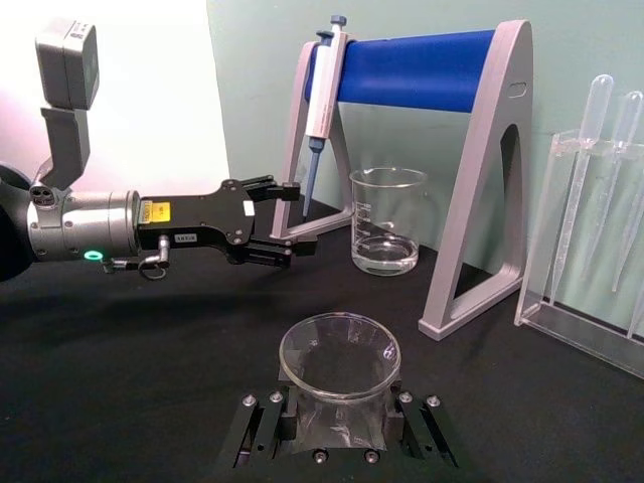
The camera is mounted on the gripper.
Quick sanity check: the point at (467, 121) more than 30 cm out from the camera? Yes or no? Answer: Yes
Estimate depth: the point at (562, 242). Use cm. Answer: 35.8
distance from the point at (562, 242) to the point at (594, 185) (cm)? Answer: 6.0
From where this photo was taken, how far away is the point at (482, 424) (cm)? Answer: 28.8
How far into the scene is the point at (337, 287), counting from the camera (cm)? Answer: 47.0
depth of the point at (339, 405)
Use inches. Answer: 5.5
